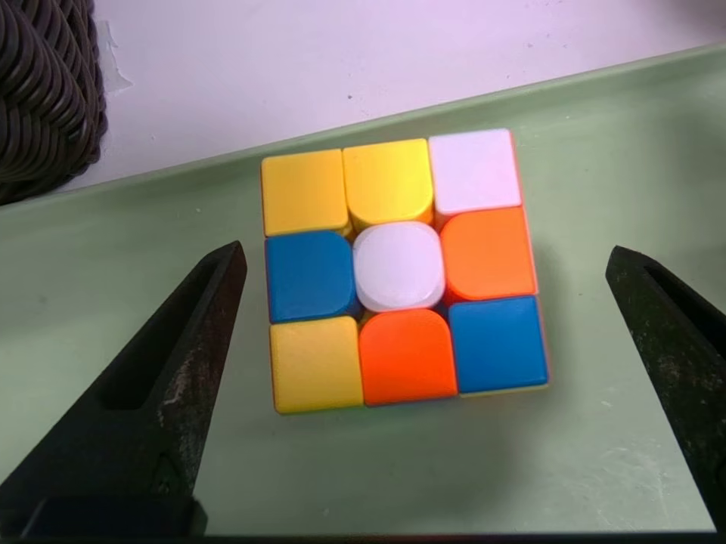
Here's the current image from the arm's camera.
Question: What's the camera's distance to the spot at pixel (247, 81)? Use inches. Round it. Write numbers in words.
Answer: Seven inches.

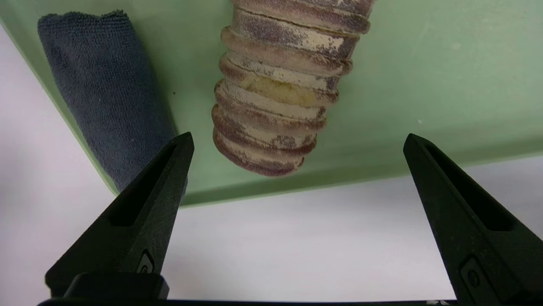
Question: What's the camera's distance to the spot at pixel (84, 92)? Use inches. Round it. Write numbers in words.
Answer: Six inches.

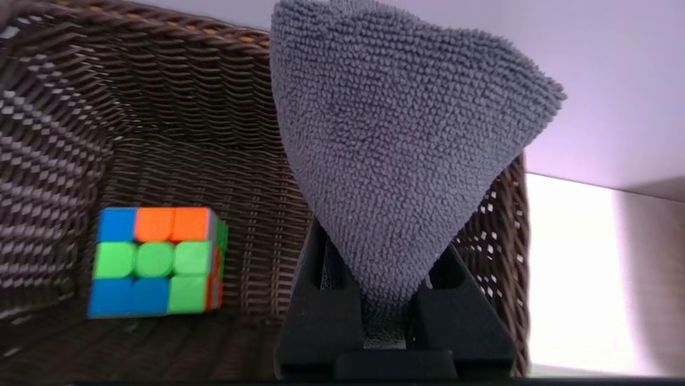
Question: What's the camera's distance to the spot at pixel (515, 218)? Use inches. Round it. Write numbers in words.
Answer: Seven inches.

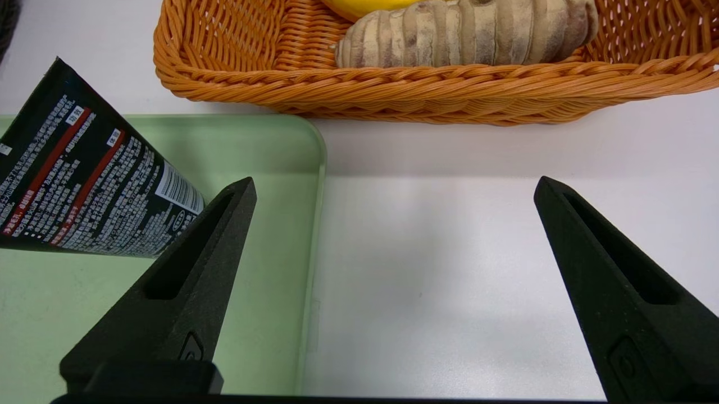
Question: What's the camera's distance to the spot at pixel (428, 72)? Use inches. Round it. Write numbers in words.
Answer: Seven inches.

